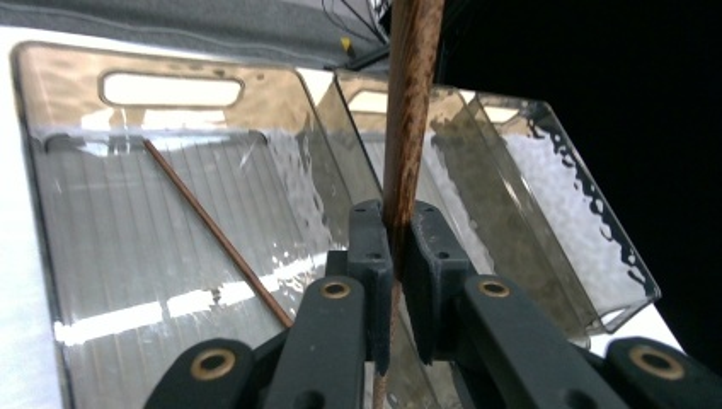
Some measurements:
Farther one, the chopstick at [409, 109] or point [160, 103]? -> Point [160, 103]
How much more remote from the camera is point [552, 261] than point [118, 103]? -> 10.1 cm
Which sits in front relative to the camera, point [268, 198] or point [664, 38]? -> Point [268, 198]
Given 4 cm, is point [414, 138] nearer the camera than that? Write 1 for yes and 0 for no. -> 0
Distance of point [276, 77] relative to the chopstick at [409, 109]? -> 21.1 cm
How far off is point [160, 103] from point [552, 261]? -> 34.2 cm
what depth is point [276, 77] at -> 26.3 cm
